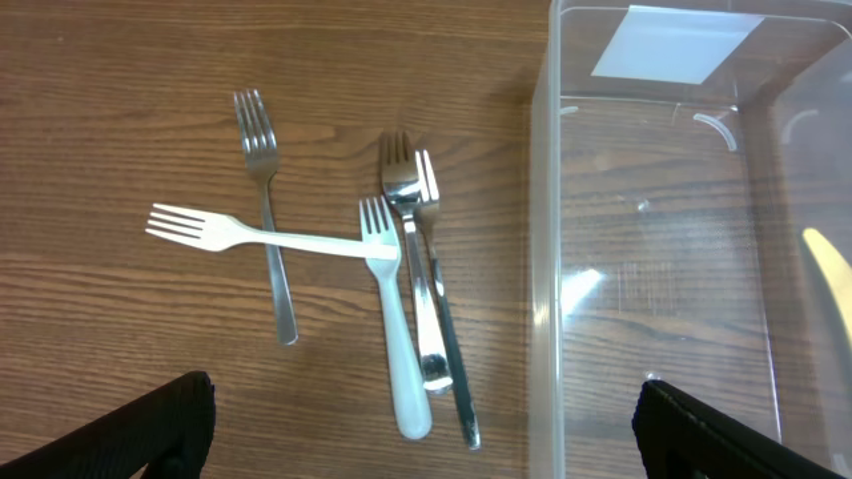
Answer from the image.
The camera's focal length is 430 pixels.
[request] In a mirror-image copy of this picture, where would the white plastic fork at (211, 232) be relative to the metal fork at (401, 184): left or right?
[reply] right
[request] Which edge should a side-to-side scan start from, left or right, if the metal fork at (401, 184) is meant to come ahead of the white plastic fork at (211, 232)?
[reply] right
